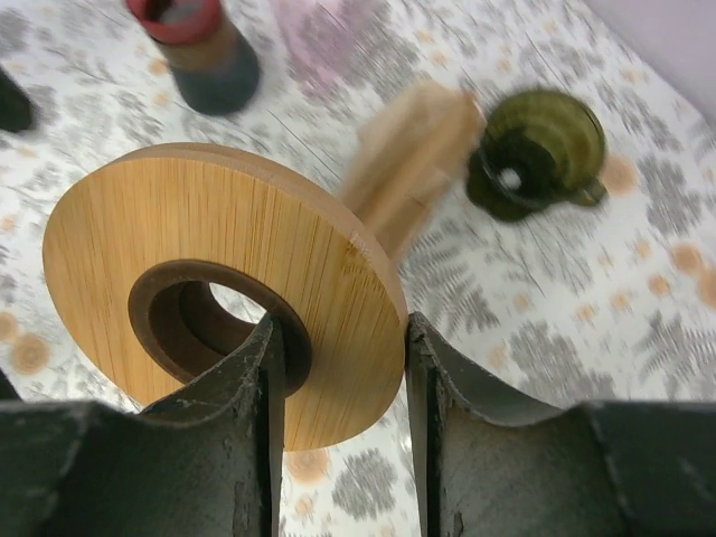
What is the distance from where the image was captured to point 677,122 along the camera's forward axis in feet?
1.46

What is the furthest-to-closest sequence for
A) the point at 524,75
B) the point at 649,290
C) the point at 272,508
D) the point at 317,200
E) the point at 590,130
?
the point at 524,75 → the point at 649,290 → the point at 590,130 → the point at 317,200 → the point at 272,508

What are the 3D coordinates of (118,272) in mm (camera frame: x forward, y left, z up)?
(133, 73, -1)

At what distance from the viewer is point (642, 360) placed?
0.41m

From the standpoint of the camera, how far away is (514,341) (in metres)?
0.42

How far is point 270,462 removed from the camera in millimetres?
94

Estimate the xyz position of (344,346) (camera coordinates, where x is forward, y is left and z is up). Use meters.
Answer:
(0.130, 0.004, -0.023)

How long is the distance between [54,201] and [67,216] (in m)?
0.40

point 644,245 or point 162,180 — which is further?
point 644,245

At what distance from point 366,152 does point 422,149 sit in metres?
0.04

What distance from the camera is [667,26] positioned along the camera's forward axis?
16.66 inches

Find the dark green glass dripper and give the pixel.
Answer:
[537,151]

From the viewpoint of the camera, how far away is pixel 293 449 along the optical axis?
16.8cm

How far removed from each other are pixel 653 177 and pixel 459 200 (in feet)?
0.65

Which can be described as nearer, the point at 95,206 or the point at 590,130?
the point at 95,206

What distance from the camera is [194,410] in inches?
2.83

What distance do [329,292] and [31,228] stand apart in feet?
1.52

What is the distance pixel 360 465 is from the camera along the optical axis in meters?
0.41
